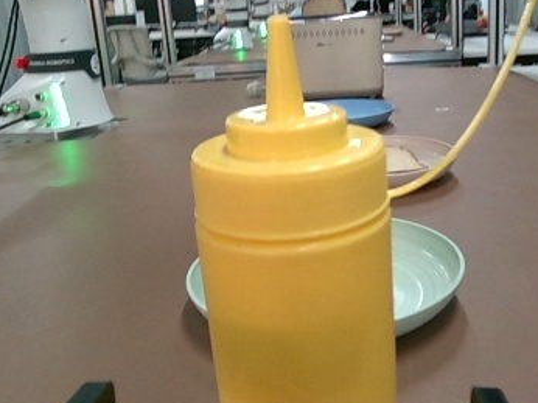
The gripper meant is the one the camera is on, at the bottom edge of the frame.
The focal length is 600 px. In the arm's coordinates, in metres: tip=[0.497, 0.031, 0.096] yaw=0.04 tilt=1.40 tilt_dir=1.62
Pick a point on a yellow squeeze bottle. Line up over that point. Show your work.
Yellow squeeze bottle: at (291, 184)
Going straight down, the gripper lands: below the image
Gap right in the image ≈ 0.003 m
Gap up in the image ≈ 0.015 m
Image right, in the arm's axes = (cos(yaw), sin(yaw)) = (cos(0.04), sin(0.04)) = (0.999, 0.040)
Image up, in the arm's axes = (-sin(yaw), cos(yaw)) = (-0.040, 0.999)
Move = gap right * image right + gap up * image up = 0.003 * (0.999, 0.040) + 0.015 * (-0.040, 0.999) = (0.002, 0.015) m
New position = tip + move = (0.497, 0.031) + (0.002, 0.015) = (0.499, 0.046) m
Length of the move = sqrt(0.002^2 + 0.015^2) = 0.015 m
Lined up to begin with (within 0.02 m)? 0.015 < 0.02, so yes
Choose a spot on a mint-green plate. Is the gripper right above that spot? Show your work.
Mint-green plate: at (429, 262)
Going straight down, the gripper lands: below the image
Gap right in the image ≈ 0.077 m
Gap up in the image ≈ 0.276 m
Image right, in the arm's axes = (cos(yaw), sin(yaw)) = (cos(0.04), sin(0.04)) = (0.999, 0.040)
Image up, in the arm's axes = (-sin(yaw), cos(yaw)) = (-0.040, 0.999)
Move = gap right * image right + gap up * image up = 0.077 * (0.999, 0.040) + 0.276 * (-0.040, 0.999) = (0.066, 0.279) m
New position = tip + move = (0.497, 0.031) + (0.066, 0.279) = (0.563, 0.310) m
Length of the move = sqrt(0.066^2 + 0.279^2) = 0.287 m
Lined up (within 0.02 m)? 0.287 >= 0.02, so no
